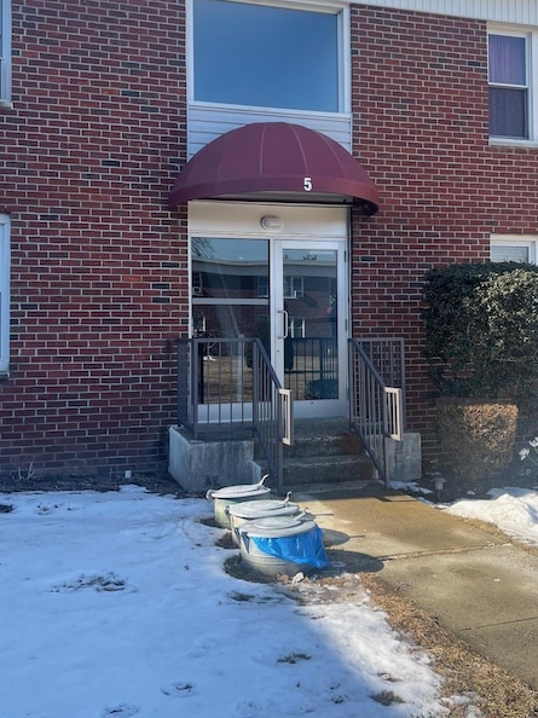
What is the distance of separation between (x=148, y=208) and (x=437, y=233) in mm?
3640

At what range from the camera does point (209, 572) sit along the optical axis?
556cm

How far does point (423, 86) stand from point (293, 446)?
16.0 feet

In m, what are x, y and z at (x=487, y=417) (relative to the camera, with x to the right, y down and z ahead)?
(2.27, 0.61, 8.47)

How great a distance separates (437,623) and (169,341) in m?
5.02

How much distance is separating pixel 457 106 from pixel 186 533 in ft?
21.8

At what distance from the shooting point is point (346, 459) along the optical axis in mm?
8601

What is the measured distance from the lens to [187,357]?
8.64m

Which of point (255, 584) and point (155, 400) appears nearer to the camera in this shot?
point (255, 584)

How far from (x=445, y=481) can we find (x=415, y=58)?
5212 mm

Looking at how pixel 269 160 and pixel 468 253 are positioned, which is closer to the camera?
pixel 269 160

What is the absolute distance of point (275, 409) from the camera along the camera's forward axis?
25.9ft

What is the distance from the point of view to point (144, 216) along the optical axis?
8.93m

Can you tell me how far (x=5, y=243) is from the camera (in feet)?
28.1

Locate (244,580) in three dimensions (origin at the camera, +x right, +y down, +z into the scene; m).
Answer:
(-0.16, 1.44, 5.44)

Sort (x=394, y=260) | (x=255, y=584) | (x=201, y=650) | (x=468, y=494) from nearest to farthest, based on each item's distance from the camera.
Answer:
(x=201, y=650) < (x=255, y=584) < (x=468, y=494) < (x=394, y=260)

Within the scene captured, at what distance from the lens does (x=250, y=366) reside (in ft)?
30.2

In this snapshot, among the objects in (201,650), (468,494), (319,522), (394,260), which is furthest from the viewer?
(394,260)

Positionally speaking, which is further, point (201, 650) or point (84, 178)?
point (84, 178)

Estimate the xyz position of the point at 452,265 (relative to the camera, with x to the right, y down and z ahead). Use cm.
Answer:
(212, -108, 932)

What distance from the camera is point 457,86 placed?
10.2 m

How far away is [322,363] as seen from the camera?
9717 millimetres

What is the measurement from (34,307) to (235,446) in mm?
2587
